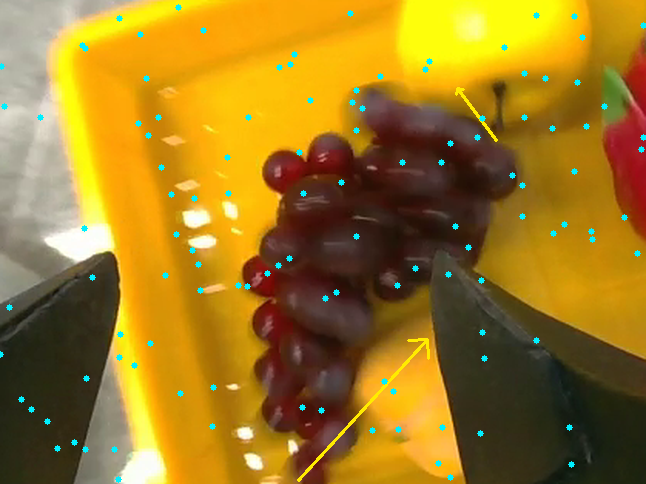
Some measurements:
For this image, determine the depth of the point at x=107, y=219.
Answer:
The distance between the lens and the point at x=107, y=219 is 24.8 cm.
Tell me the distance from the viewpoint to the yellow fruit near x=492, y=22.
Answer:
The distance between the camera and the yellow fruit near x=492, y=22 comes out to 23.1 cm.
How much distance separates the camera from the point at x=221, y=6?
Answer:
The z-distance from the camera to the point at x=221, y=6 is 25.3 cm.
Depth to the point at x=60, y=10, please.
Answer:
The estimated depth of the point at x=60, y=10 from the camera is 32.1 cm.
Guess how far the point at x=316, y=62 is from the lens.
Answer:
The distance between the camera and the point at x=316, y=62 comes out to 30.6 cm.
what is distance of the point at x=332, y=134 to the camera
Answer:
From the viewpoint of this photo, the point at x=332, y=134 is 24.7 cm away.
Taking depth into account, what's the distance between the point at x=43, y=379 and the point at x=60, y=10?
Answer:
The actual distance between the point at x=43, y=379 and the point at x=60, y=10 is close to 28.1 cm.
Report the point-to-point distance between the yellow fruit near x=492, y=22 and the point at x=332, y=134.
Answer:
The distance separating the yellow fruit near x=492, y=22 and the point at x=332, y=134 is roughly 7.6 cm.
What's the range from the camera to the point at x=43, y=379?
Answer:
The point at x=43, y=379 is at a depth of 10.6 cm.
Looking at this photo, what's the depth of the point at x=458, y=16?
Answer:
In this image, the depth of the point at x=458, y=16 is roughly 23.5 cm.
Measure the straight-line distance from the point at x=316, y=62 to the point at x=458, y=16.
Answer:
The direct distance between the point at x=316, y=62 and the point at x=458, y=16 works out to 9.0 cm.
